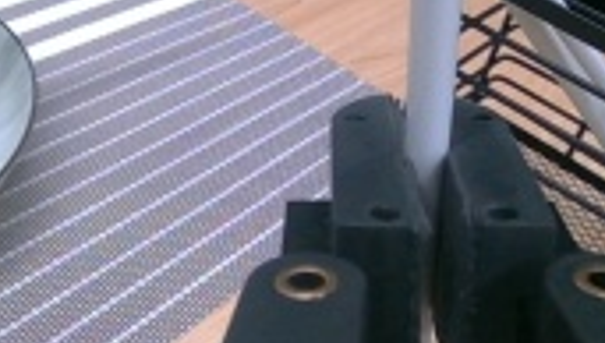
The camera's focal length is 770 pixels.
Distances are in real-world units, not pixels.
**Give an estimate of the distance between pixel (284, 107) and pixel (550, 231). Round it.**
Close to 28cm.

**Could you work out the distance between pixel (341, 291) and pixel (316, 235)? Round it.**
They're about 2cm apart.

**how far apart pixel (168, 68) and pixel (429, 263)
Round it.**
Approximately 28cm.

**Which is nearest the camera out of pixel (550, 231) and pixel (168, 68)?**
Pixel (550, 231).

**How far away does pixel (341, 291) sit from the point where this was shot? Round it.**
7cm or so.

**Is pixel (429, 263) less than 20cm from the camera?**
yes

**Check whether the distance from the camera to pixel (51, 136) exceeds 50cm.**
no

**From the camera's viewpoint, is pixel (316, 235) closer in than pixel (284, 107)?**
yes

